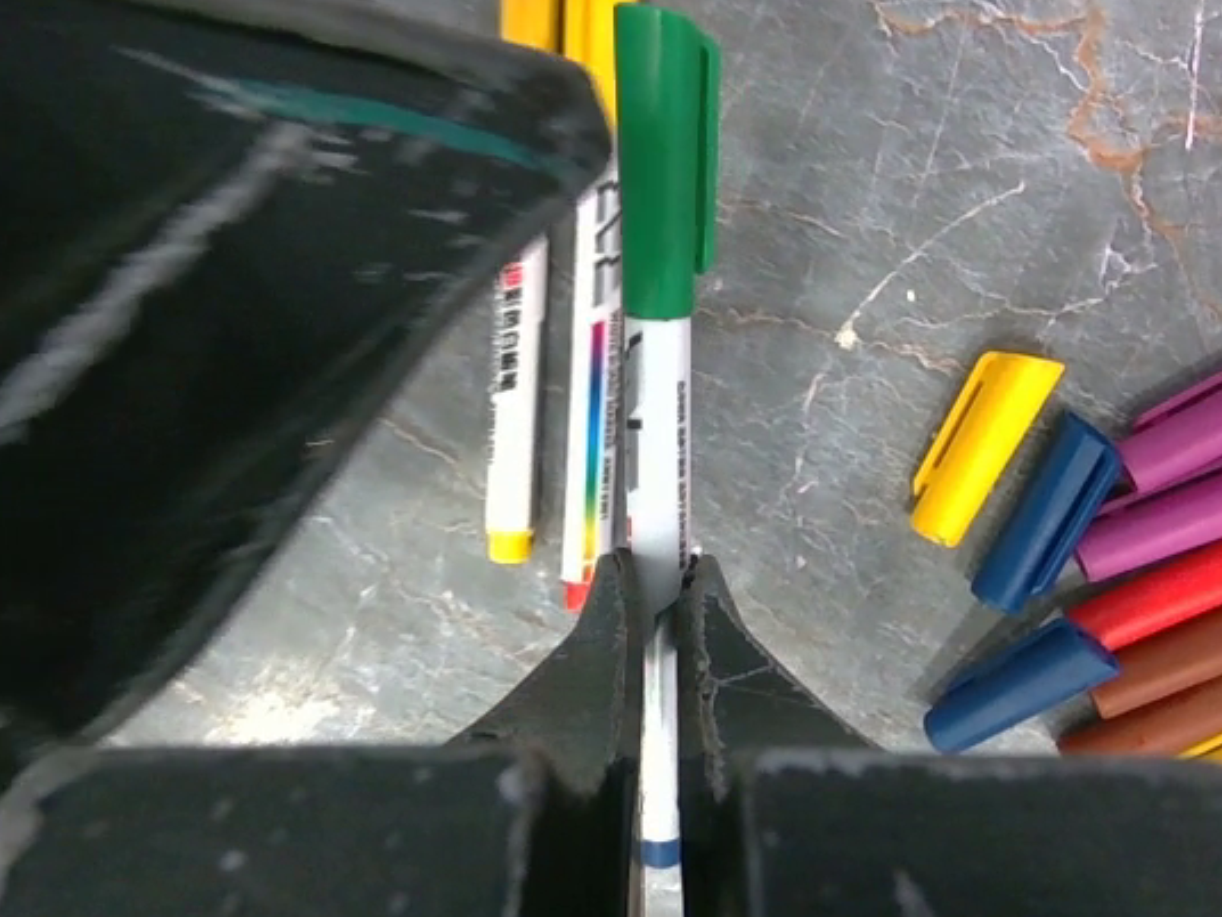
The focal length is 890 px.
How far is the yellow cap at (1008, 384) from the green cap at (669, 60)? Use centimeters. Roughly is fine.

~9cm

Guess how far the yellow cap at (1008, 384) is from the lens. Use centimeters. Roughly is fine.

Its depth is about 17cm.

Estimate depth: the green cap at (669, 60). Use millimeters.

Somewhere near 118mm.

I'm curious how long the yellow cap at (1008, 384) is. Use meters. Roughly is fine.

About 0.04m.

